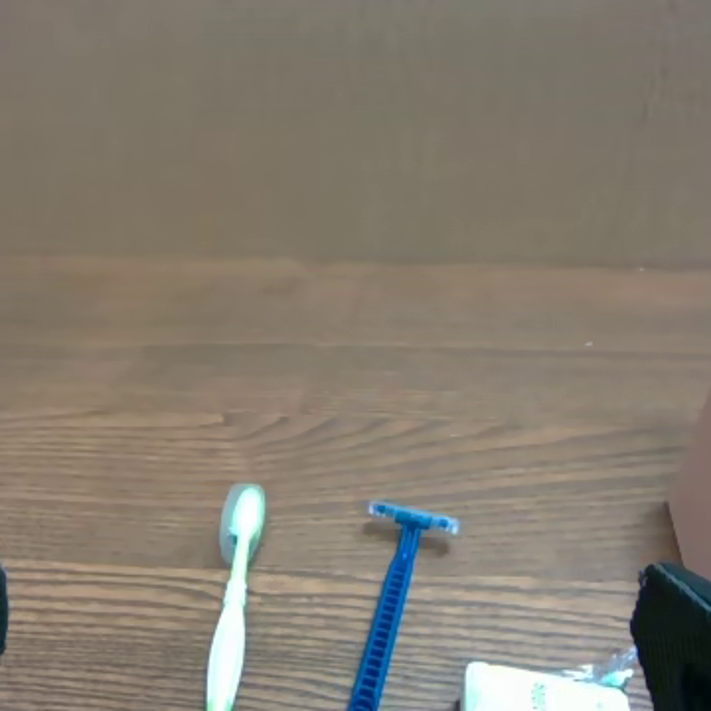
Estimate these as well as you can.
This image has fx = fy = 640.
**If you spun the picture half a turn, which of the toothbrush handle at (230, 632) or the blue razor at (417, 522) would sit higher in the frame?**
The toothbrush handle

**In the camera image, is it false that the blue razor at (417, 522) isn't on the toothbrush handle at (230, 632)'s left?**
No

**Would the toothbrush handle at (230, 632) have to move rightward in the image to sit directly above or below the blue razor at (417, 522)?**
Yes

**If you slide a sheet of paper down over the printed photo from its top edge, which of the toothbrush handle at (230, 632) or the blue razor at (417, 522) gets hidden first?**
The blue razor

